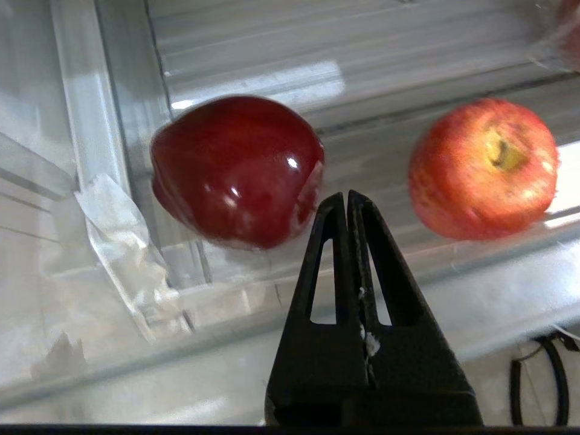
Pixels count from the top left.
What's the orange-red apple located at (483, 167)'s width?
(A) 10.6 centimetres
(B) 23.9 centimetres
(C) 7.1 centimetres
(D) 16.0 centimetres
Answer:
C
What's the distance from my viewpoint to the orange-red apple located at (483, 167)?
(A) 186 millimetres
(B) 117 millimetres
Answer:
A
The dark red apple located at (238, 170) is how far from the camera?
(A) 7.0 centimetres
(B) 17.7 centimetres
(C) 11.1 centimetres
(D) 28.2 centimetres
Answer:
B
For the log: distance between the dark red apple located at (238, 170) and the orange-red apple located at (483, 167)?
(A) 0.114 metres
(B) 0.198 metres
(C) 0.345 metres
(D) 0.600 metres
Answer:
A
